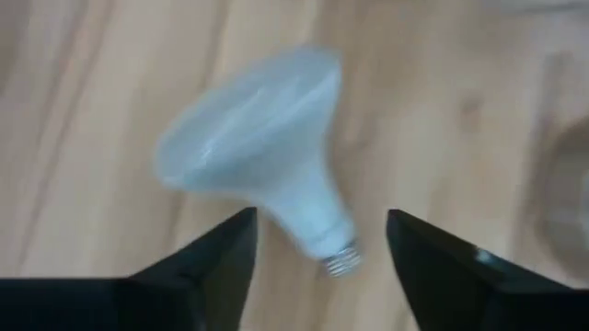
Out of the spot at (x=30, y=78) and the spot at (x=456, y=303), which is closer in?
spot at (x=456, y=303)
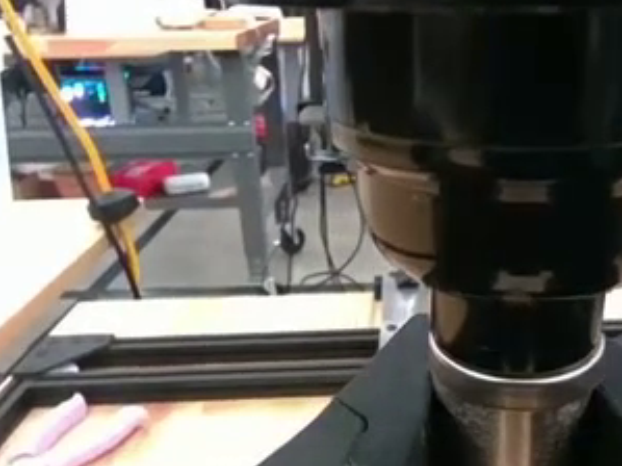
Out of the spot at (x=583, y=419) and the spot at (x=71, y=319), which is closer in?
spot at (x=583, y=419)
